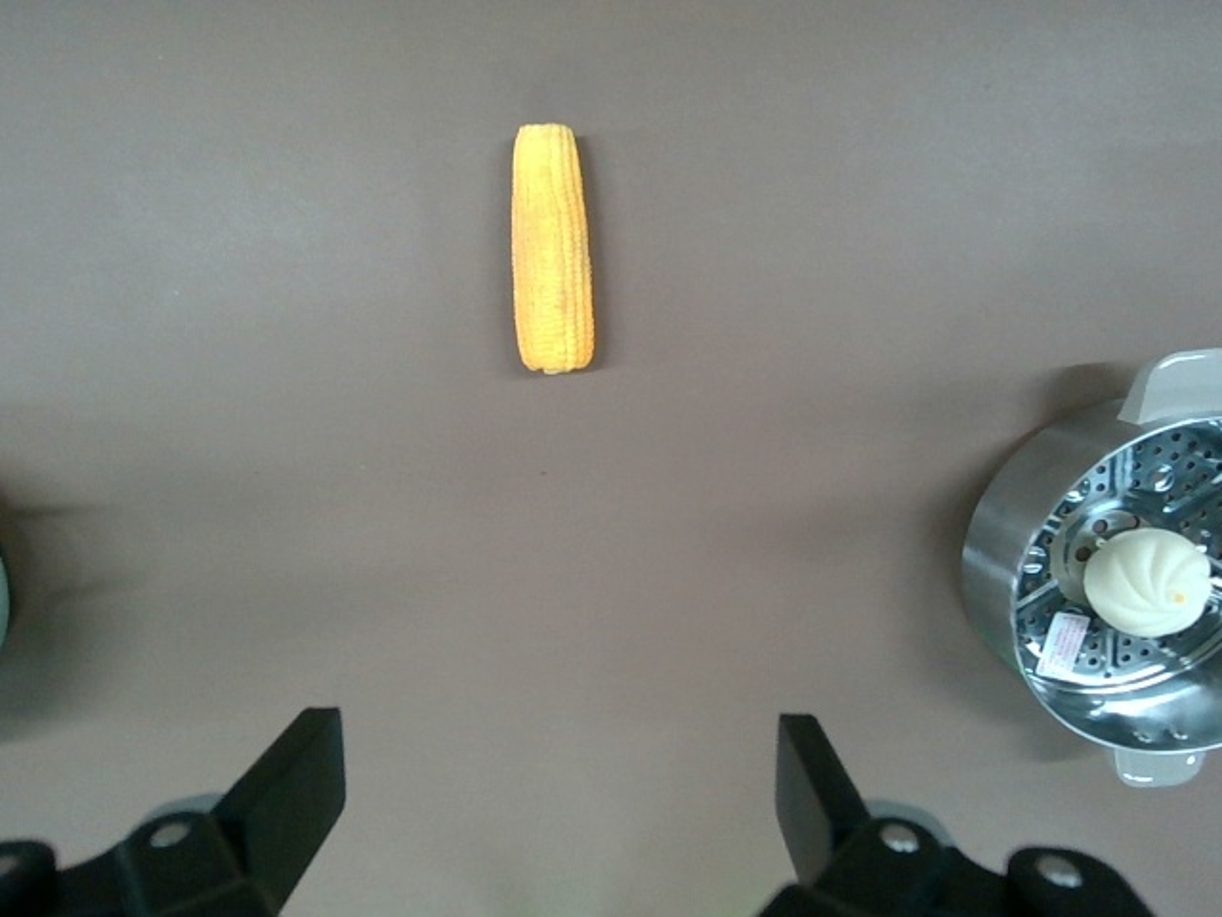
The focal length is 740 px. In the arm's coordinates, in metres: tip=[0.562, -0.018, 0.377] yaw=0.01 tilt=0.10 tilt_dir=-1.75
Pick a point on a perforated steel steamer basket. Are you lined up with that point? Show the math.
Perforated steel steamer basket: at (1089, 453)
Spot straight below the gripper: (605, 430)
Offset right in the picture ≈ 0.309 m
Offset up in the picture ≈ -0.007 m
Picture right, in the arm's axes = (cos(yaw), sin(yaw)) = (cos(0.01), sin(0.01)) = (1.000, 0.010)
Picture up, in the arm's axes = (-sin(yaw), cos(yaw)) = (-0.010, 1.000)
Move = offset right * picture right + offset up * picture up = 0.309 * (1.000, 0.010) + (-0.007) * (-0.010, 1.000) = (0.309, -0.004) m
New position = tip + move = (0.562, -0.018) + (0.309, -0.004) = (0.871, -0.022) m
Distance to move = sqrt(0.309^2 + (-0.004)^2) = 0.309 m
Lined up (within 0.02 m)? 0.309 >= 0.02, so no
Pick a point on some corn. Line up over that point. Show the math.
Corn: at (554, 295)
Spot straight below the gripper: (605, 430)
Offset right in the picture ≈ -0.029 m
Offset up in the picture ≈ 0.095 m
Picture right, in the arm's axes = (cos(yaw), sin(yaw)) = (cos(0.01), sin(0.01)) = (1.000, 0.010)
Picture up, in the arm's axes = (-sin(yaw), cos(yaw)) = (-0.010, 1.000)
Move = offset right * picture right + offset up * picture up = -0.029 * (1.000, 0.010) + 0.095 * (-0.010, 1.000) = (-0.030, 0.095) m
New position = tip + move = (0.562, -0.018) + (-0.030, 0.095) = (0.532, 0.077) m
Distance to move = sqrt((-0.030)^2 + 0.095^2) = 0.100 m
Lined up before moving (within 0.02 m)? 0.100 >= 0.02, so no
